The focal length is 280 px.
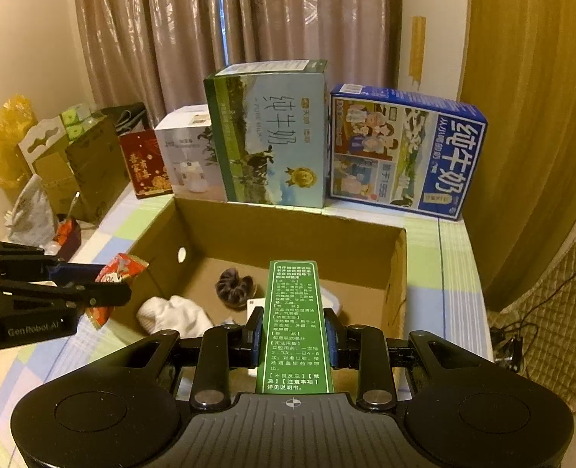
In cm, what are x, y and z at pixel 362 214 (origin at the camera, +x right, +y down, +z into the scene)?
(14.9, -4.0, 56.1)

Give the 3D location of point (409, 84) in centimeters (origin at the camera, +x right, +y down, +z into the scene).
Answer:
(43.6, -54.8, 87.3)

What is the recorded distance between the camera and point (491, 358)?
315 millimetres

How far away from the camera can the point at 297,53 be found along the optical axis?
1.169 m

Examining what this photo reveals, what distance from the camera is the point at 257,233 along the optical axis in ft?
1.364

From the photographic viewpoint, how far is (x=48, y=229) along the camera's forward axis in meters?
0.913

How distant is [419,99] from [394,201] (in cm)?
21.2

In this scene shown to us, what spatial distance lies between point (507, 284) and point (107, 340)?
1096mm

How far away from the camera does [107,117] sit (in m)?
1.137

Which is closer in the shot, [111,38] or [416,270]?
[416,270]

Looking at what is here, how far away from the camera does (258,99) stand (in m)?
0.440

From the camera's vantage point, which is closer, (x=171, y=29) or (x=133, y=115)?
(x=171, y=29)

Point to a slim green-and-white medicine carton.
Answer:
[294,325]

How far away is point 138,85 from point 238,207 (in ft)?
4.997

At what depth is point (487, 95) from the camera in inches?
16.89

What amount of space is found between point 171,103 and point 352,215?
137.2 cm

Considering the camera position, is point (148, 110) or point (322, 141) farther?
point (148, 110)

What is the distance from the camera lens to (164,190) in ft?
2.115
